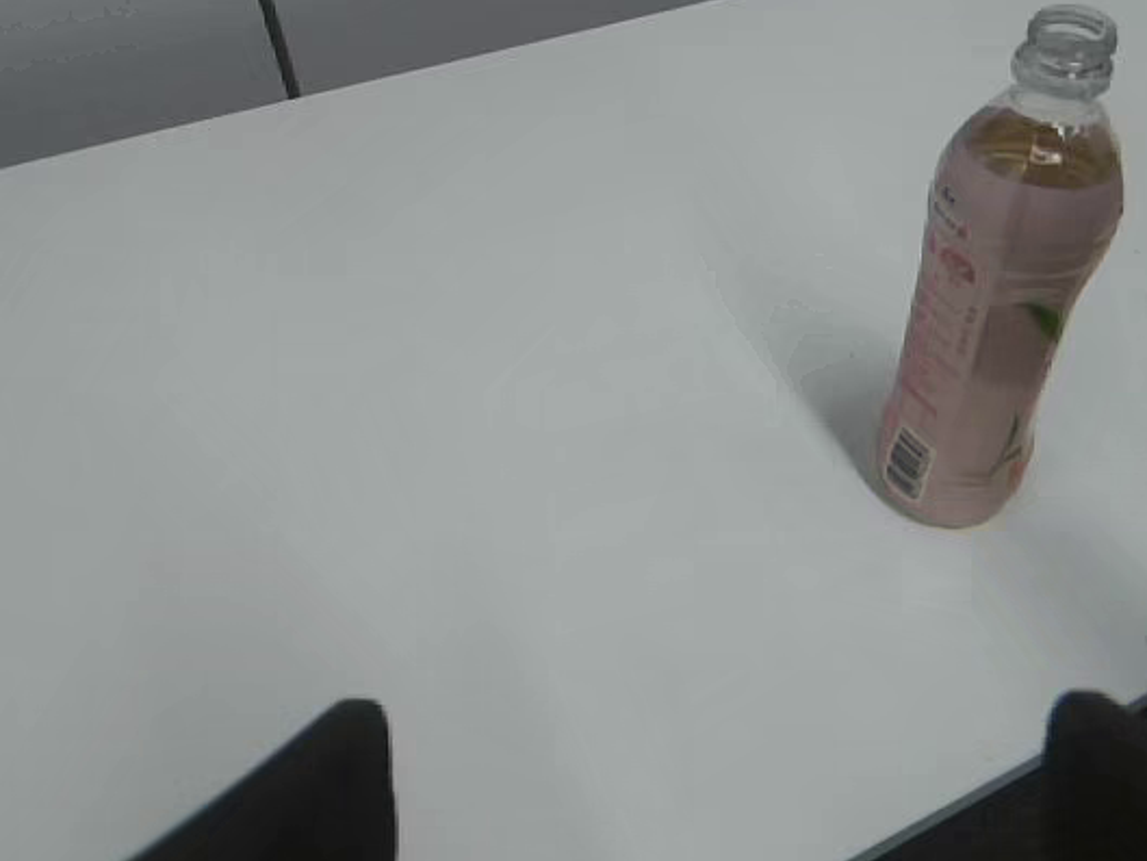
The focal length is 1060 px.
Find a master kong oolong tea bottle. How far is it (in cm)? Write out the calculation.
Location: (987, 322)
Opposite edges: (923, 234), (1080, 293)
Apparent span = sqrt((1080 - 923)^2 + (293 - 234)^2) = 168 px
True span: about 5.6 cm
Depth = focal length * true span / apparent span = 1060 * 5.6 / 168 = 35.3 cm
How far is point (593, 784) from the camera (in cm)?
39.0
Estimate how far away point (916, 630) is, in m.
0.43
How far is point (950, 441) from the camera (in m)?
0.43
